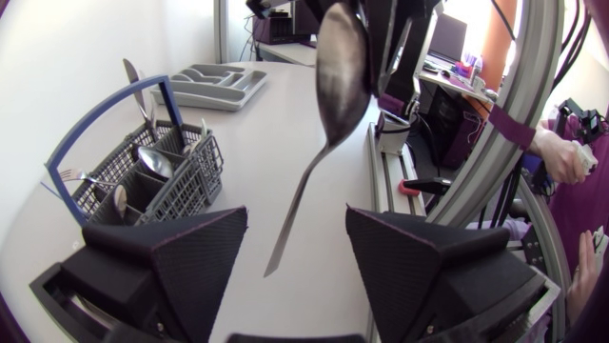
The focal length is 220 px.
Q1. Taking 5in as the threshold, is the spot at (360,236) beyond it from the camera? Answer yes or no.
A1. no

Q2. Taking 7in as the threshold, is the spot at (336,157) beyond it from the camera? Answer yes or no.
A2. yes

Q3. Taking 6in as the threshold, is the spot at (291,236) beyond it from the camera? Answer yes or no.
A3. yes

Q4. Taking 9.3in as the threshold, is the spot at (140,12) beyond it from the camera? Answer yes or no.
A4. yes

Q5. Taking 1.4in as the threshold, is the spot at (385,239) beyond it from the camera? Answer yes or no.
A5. yes

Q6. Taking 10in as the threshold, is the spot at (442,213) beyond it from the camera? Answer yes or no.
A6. no

